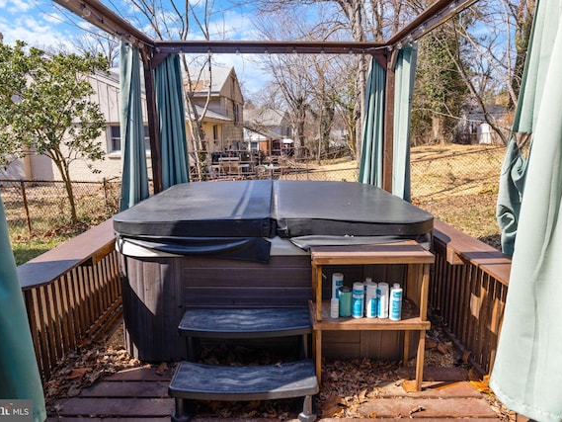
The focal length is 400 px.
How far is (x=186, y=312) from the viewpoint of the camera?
8.08 feet

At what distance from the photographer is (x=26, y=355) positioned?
3.70 feet

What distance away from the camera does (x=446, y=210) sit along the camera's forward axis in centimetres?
680

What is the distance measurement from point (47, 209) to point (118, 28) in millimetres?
5584

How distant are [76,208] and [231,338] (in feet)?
20.7

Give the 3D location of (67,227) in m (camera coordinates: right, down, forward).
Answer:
(-3.42, 0.27, 6.42)

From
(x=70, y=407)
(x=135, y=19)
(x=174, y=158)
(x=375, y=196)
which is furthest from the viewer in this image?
(x=135, y=19)

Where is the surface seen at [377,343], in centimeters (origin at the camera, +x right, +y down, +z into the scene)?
(63, 86, 259)

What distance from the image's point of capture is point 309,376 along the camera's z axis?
2106 millimetres

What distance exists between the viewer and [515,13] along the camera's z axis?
18.8 feet

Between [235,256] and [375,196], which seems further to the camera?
[375,196]

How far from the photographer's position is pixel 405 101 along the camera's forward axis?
3644 mm

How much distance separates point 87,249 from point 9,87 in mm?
5315

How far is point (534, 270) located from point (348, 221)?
4.10 feet

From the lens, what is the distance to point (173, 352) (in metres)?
2.57

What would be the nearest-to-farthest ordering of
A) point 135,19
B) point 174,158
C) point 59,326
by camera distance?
point 59,326 < point 174,158 < point 135,19

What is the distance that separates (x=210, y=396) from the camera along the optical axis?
1.95 m

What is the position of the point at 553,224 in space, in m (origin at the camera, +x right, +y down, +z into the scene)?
(0.80, 0.04, 1.17)

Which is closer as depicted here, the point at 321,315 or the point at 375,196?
the point at 321,315

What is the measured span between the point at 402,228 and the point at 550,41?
126 cm

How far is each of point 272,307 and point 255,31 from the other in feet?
34.5

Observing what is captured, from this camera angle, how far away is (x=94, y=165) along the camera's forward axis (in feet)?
36.1
